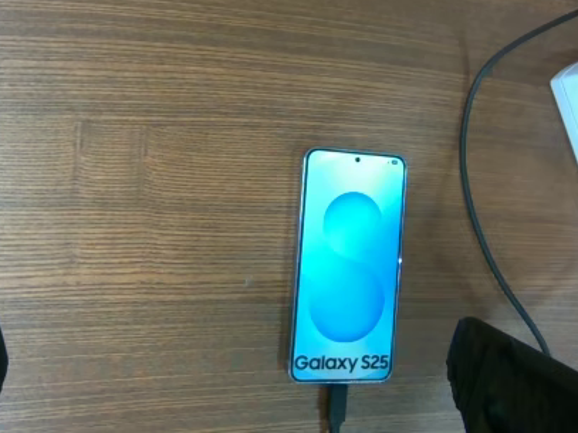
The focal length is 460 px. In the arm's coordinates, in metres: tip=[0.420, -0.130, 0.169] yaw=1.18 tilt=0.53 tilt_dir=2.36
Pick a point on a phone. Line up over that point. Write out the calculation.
Phone: pixel (352, 182)
Going straight down, the gripper lands at: (162, 245)
Offset right in the picture ≈ 0.118 m
Offset up in the picture ≈ 0.039 m
Picture right, in the arm's axes = (cos(yaw), sin(yaw)) = (cos(1.18), sin(1.18)) = (0.381, 0.925)
Picture up, in the arm's axes = (-sin(yaw), cos(yaw)) = (-0.925, 0.381)
Move = offset right · picture right + offset up · picture up = 0.118 · (0.381, 0.925) + 0.039 · (-0.925, 0.381) = (0.009, 0.124) m
New position = tip + move = (0.420, -0.130) + (0.009, 0.124) = (0.429, -0.006) m
Length of the move = √(0.009² + 0.124²) = 0.124 m
Lined up to begin with (within 0.02 m)? 0.124 ≥ 0.02, so no
